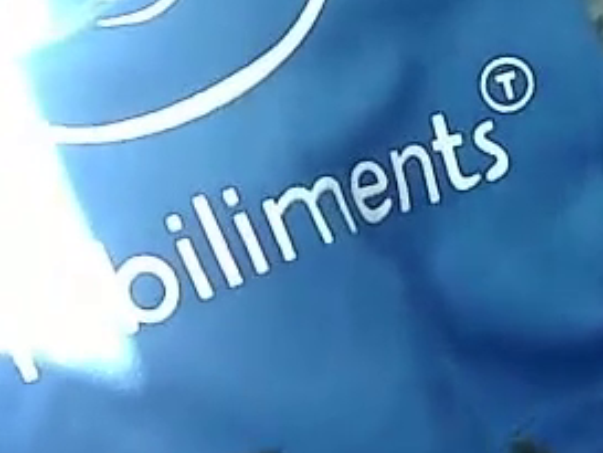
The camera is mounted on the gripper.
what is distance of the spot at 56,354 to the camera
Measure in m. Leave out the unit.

0.195

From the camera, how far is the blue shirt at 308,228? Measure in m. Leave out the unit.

0.204

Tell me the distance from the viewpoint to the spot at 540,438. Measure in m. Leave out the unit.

0.224

